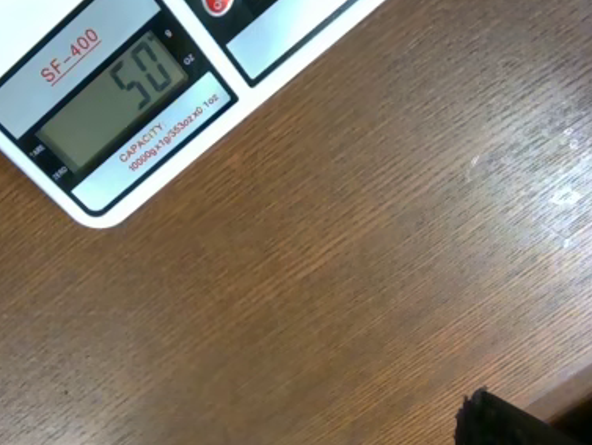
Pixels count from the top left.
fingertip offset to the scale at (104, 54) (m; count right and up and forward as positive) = -0.040, +0.052, +0.105
